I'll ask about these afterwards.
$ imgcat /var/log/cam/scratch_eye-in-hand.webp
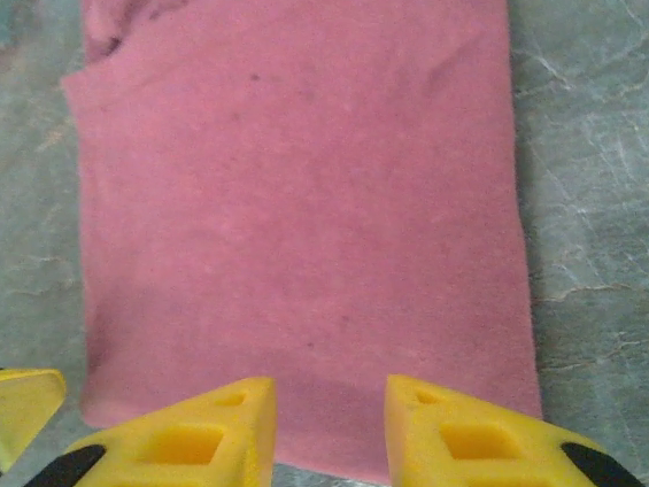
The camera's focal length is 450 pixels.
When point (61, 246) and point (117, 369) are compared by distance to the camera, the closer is point (117, 369).
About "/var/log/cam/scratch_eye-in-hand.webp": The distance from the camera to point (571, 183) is 131 millimeters.
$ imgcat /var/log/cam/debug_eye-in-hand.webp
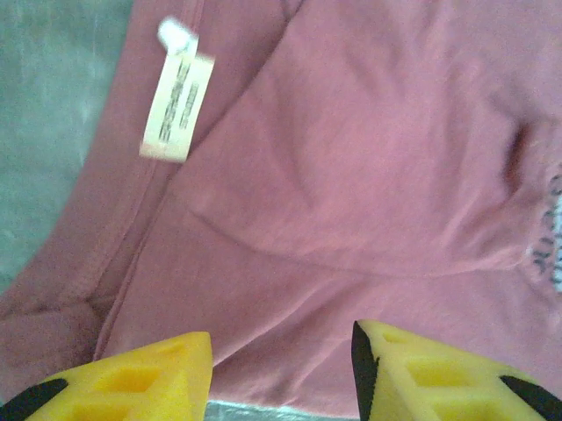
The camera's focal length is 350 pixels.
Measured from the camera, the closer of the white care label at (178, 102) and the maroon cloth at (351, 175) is the white care label.
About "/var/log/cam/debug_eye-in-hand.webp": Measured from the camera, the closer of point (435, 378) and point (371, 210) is point (435, 378).
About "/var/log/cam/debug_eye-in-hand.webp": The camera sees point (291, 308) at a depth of 153 millimeters.
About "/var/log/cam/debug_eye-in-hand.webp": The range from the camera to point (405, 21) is 165 millimeters.
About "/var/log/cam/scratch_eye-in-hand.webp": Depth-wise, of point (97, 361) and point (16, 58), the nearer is point (97, 361).
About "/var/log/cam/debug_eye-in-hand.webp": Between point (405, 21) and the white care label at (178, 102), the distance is 117 millimeters.
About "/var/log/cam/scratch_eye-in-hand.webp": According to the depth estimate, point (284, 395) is 180 millimeters from the camera.
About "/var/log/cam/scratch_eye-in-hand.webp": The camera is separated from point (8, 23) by 350 millimeters.
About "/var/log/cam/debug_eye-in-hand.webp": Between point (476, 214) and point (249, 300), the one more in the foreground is point (249, 300).
